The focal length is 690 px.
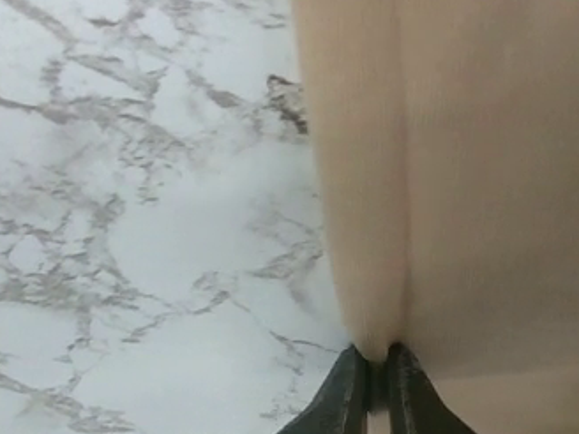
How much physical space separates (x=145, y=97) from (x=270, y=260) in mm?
38

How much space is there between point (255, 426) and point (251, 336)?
0.03 metres

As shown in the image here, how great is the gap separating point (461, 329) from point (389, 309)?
16 mm

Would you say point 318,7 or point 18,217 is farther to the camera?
point 18,217

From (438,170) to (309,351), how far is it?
5.4cm

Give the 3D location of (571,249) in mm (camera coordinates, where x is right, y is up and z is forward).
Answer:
(52, -6, 121)

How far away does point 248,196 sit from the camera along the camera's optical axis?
0.12 metres

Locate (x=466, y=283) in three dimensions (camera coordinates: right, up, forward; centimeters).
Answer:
(3.4, -1.3, 12.8)

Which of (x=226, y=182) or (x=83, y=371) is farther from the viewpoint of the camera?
(x=83, y=371)

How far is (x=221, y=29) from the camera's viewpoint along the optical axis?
0.332 feet

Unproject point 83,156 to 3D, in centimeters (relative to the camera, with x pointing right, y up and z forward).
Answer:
(-3.2, 0.9, 11.6)

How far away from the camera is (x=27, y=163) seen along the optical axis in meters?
0.12

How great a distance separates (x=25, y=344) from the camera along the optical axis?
147mm

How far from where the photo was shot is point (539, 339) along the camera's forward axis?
5.40 inches

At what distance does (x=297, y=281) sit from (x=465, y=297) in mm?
33

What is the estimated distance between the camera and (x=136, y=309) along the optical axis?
140 millimetres

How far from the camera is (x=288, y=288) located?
0.14 m

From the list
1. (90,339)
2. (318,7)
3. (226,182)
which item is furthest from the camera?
(90,339)

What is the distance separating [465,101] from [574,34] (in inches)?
0.73

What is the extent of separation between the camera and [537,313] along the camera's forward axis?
13.2 cm

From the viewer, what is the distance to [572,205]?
4.55 inches

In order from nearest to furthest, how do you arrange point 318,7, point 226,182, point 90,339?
point 318,7 → point 226,182 → point 90,339

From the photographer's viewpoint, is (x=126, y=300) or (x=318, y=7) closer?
(x=318, y=7)
